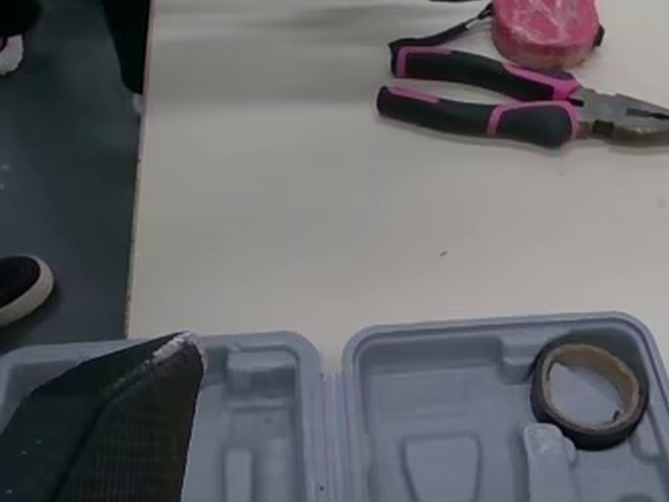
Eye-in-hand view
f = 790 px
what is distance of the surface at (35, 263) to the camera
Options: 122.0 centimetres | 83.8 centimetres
122.0 centimetres
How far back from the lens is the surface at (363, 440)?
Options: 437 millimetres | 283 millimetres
283 millimetres
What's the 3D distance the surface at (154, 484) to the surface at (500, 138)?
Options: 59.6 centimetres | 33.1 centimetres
33.1 centimetres
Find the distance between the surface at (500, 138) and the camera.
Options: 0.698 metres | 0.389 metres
0.389 metres
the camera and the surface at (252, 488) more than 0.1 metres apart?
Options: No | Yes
Yes
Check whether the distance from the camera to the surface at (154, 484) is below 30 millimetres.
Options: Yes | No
No
